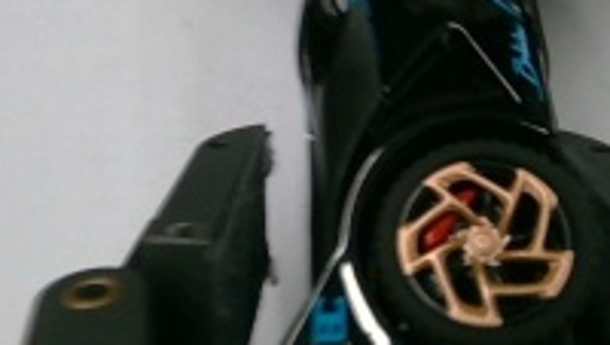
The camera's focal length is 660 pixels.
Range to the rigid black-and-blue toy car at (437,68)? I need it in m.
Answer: About 0.090 m.
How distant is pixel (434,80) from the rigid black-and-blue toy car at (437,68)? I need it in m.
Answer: ~0.003 m
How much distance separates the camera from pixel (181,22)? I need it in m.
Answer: About 0.161 m.
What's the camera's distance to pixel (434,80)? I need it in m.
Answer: The depth is 0.088 m.
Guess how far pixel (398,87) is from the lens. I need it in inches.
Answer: That's 3.5 in.
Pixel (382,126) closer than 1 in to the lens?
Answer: Nope
